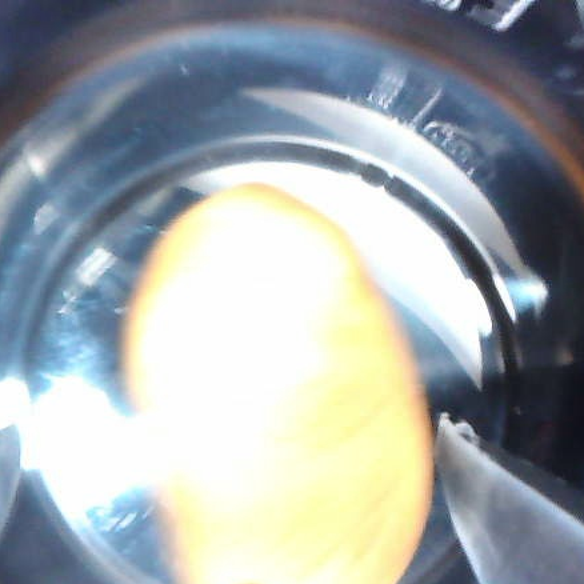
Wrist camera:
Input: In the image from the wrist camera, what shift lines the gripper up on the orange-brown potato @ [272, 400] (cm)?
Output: 0.5cm to the right and 2.0cm up, then it's aligned.
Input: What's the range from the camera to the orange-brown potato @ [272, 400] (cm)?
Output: I'd say 10.8cm.
